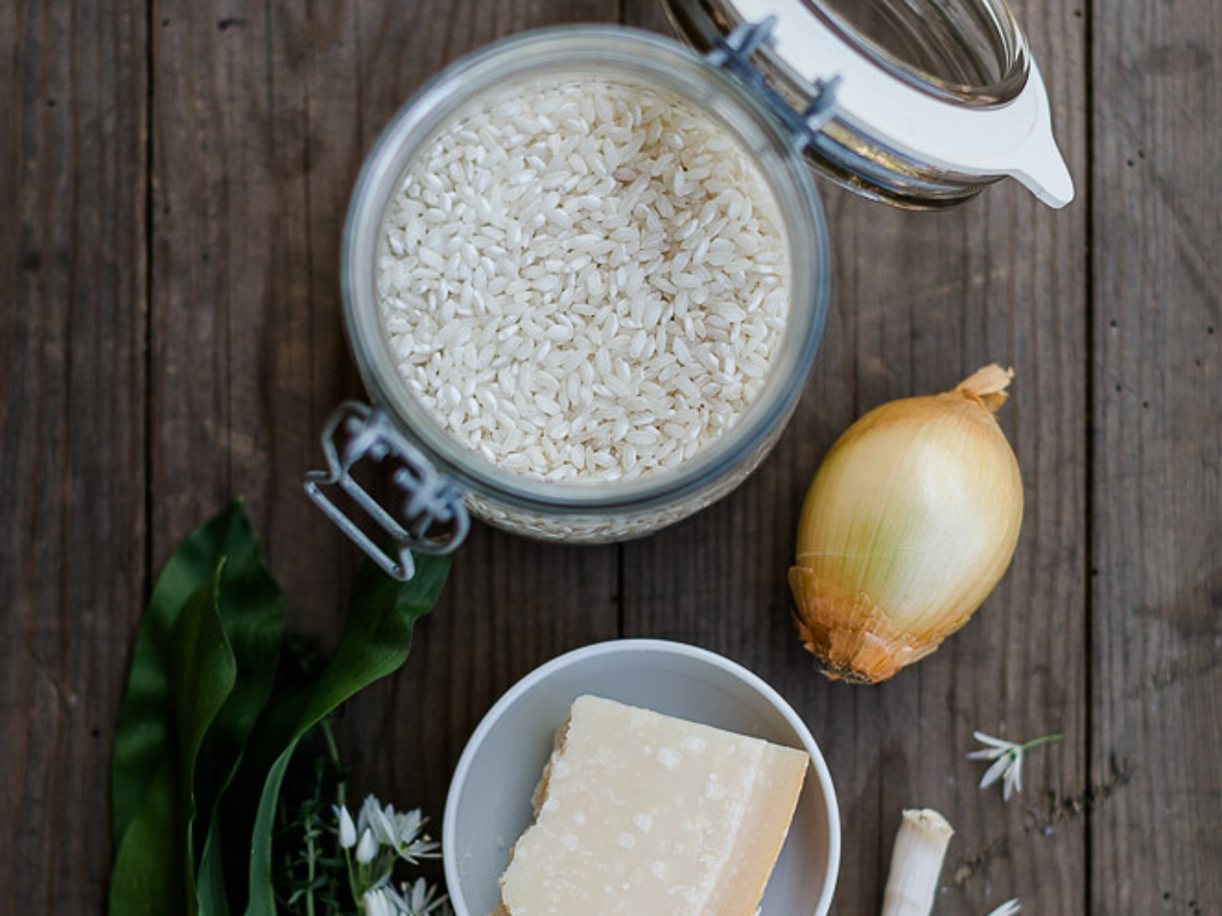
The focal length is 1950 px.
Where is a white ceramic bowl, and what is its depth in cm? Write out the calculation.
Pixel: (666, 692)
Edges: (465, 751), (834, 872)
Size in the image = √((834 − 465)² + (872 − 751)²) = 388 px
Physical size ≈ 10.1 cm
Depth = focal length × physical size ÷ size in the image = 1950 × 10.1 ÷ 388 = 50.8 cm
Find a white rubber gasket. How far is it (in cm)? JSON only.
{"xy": [843, 56], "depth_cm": 43.8}
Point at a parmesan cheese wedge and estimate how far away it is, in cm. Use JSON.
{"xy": [646, 863], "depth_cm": 48.0}
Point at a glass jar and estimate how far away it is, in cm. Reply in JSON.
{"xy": [767, 76], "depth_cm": 44.3}
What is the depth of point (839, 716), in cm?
52.9
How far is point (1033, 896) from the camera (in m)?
0.532
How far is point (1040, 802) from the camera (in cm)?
53.2
